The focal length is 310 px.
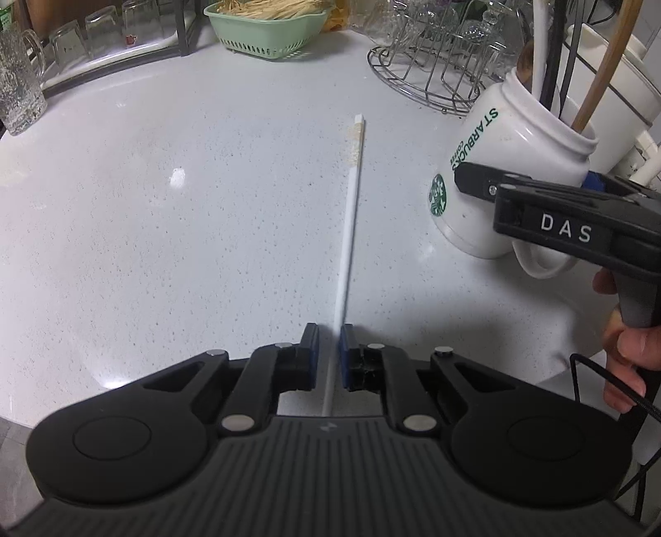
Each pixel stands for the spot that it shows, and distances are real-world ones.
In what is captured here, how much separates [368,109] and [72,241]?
0.28 meters

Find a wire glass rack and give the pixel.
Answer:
(429, 78)

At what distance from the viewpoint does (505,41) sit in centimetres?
27.4

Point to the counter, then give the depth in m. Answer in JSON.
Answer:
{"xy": [186, 215], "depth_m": 0.198}

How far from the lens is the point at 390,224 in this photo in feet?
0.71

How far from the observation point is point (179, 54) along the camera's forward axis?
0.29m

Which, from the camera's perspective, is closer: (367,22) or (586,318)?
(586,318)

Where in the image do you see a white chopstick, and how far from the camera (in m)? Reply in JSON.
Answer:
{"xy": [350, 218], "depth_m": 0.213}

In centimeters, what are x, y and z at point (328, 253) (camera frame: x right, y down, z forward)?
(0.0, -0.4, 19.9)

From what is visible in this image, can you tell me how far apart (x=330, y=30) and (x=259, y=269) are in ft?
1.21

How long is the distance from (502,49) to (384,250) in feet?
1.06

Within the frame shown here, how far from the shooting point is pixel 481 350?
7.15 inches

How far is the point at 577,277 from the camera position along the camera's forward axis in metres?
0.22

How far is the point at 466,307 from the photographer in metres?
0.19

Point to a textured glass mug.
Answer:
(18,83)

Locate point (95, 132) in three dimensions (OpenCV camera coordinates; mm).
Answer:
(-232, -126, 226)

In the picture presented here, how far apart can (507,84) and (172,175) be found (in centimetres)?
23.6

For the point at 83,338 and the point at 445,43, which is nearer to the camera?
the point at 83,338

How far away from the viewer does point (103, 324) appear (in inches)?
6.15

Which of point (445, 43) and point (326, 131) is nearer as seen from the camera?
point (326, 131)

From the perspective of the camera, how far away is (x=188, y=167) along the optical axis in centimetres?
21.7
